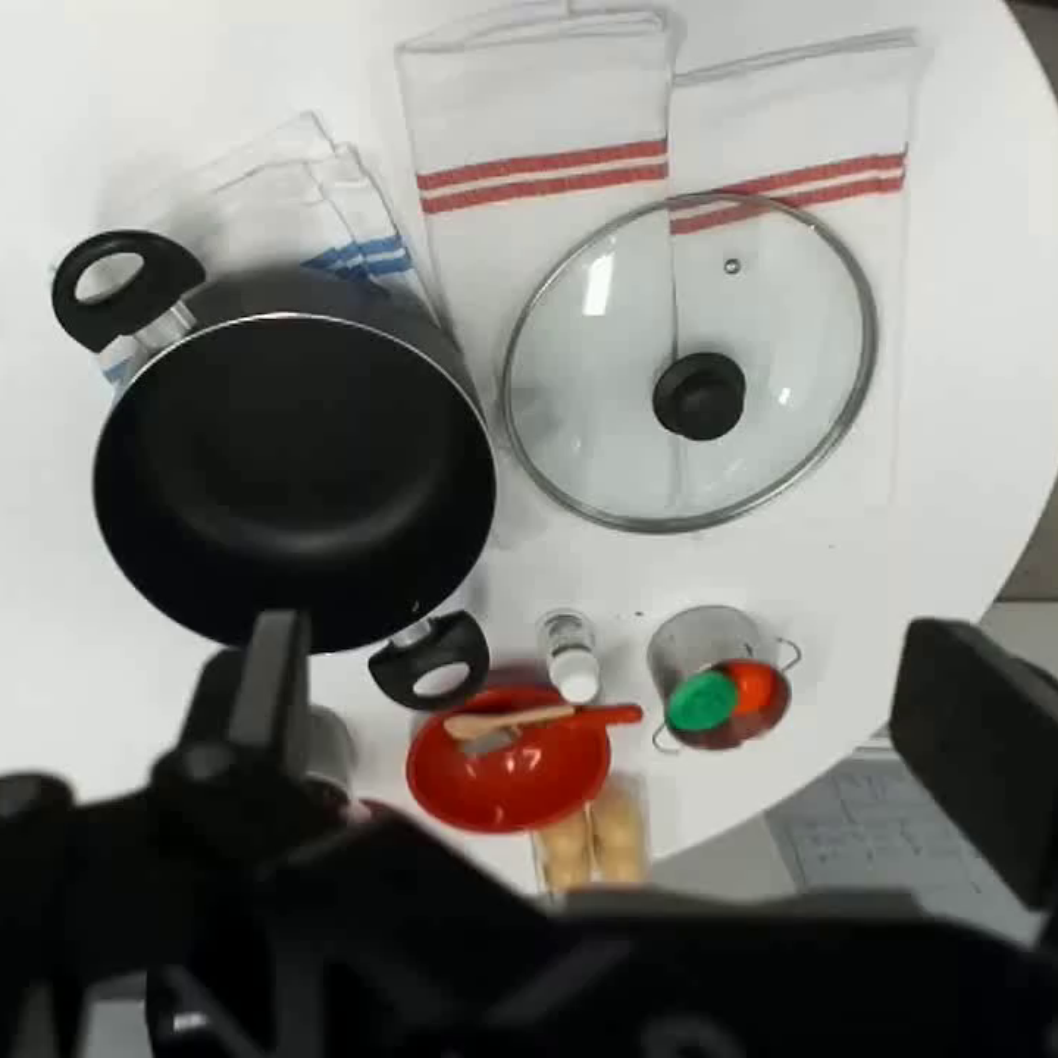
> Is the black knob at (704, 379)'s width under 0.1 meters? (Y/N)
Y.
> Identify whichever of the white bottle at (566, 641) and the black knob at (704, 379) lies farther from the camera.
The white bottle.
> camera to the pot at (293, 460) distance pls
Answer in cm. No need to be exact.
76 centimeters.
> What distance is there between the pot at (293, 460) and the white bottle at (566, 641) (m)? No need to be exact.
0.26 meters.
